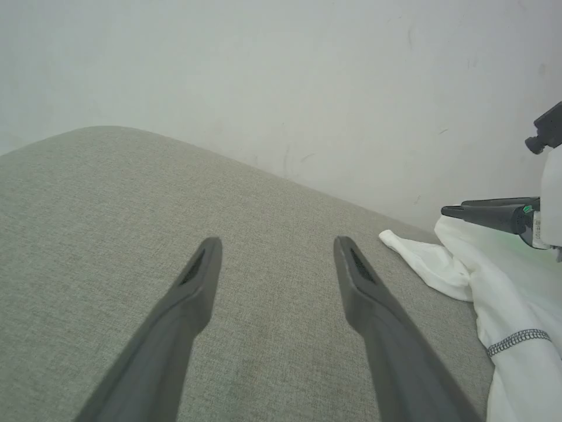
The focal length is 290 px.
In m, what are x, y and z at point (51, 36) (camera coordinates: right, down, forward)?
(-0.419, -0.319, 0.508)

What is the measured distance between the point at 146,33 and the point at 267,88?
0.740 feet

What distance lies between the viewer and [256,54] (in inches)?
18.21

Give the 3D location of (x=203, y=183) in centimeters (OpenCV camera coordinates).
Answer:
(-8.9, -3.1, 33.2)

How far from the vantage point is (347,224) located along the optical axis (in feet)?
1.129

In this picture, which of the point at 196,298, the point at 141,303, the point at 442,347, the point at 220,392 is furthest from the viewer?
the point at 442,347

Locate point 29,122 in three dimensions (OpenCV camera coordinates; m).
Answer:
(-0.548, -0.193, 0.617)

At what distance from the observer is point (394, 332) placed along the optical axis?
2.65 inches

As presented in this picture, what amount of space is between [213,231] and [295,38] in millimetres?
347

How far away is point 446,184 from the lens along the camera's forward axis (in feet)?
1.665

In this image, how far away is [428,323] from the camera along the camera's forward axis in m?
0.239

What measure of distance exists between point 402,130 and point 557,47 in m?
0.233

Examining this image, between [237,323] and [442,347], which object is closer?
[237,323]

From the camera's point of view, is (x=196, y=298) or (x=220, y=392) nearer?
(x=196, y=298)

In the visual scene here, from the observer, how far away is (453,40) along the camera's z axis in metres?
0.396

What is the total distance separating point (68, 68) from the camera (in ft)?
1.760

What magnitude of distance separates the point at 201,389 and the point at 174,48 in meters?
0.512

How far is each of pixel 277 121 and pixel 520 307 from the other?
42.3cm

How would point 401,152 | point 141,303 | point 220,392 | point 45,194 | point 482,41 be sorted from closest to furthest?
1. point 220,392
2. point 141,303
3. point 45,194
4. point 482,41
5. point 401,152

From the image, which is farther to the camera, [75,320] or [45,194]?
[45,194]

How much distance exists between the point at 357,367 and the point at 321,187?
401mm

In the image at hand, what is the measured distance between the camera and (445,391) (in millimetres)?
53

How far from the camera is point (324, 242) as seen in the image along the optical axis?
0.966 feet
